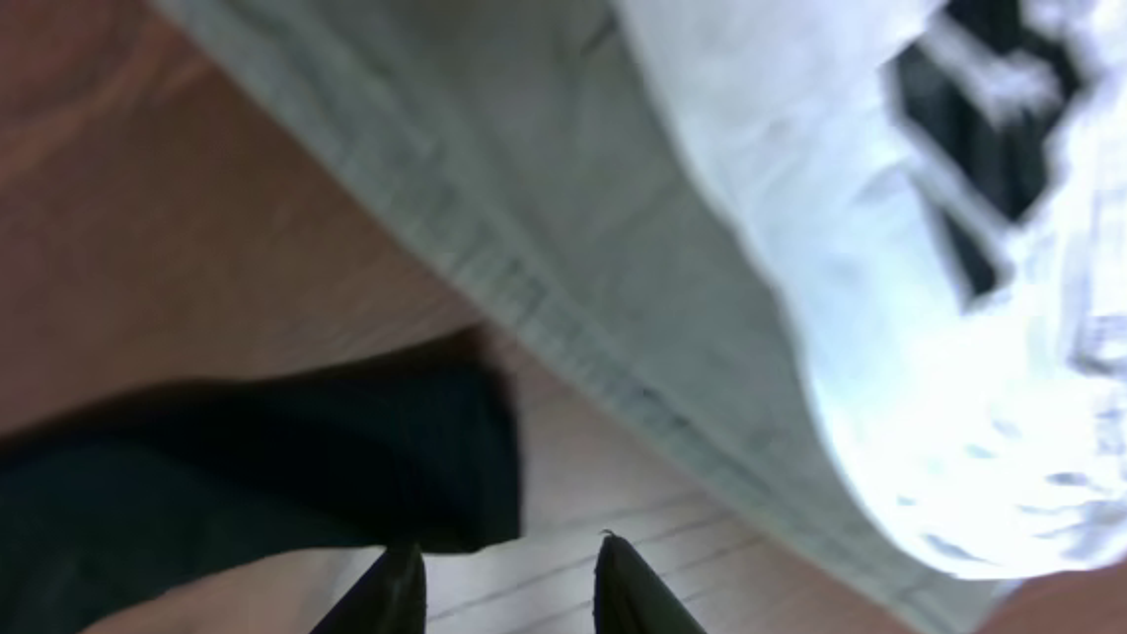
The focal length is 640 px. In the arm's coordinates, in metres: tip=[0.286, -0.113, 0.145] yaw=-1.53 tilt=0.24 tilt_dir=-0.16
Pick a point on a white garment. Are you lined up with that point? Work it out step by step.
White garment: at (979, 397)
Spot straight below the gripper: (494, 364)
Error right in the image ~ 0.177 m
Error up in the image ~ -0.007 m
Image right, in the arm's axes = (cos(yaw), sin(yaw)) = (cos(-1.53), sin(-1.53)) = (0.041, -0.999)
Image up, in the arm's axes = (-sin(yaw), cos(yaw)) = (0.999, 0.041)
Move = error right * image right + error up * image up = 0.177 * (0.041, -0.999) + (-0.007) * (0.999, 0.041) = (0.000, -0.177) m
Target = tip + move = (0.286, -0.113) + (0.000, -0.177) = (0.286, -0.290) m
Distance to move = sqrt(0.000**2 + (-0.177)**2) = 0.177 m
Lined up (within 0.02 m)? 0.177 >= 0.02, so no
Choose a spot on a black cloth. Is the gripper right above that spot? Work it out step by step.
Black cloth: at (204, 476)
Spot straight below the gripper: (494, 364)
Error right in the image ~ -0.117 m
Error up in the image ~ -0.047 m
Image right, in the arm's axes = (cos(yaw), sin(yaw)) = (cos(-1.53), sin(-1.53)) = (0.041, -0.999)
Image up, in the arm's axes = (-sin(yaw), cos(yaw)) = (0.999, 0.041)
Move = error right * image right + error up * image up = -0.117 * (0.041, -0.999) + (-0.047) * (0.999, 0.041) = (-0.052, 0.115) m
Target = tip + move = (0.286, -0.113) + (-0.052, 0.115) = (0.234, 0.002) m
Distance to move = sqrt((-0.052)**2 + 0.115**2) = 0.126 m
Lined up (within 0.02 m)? 0.126 >= 0.02, so no
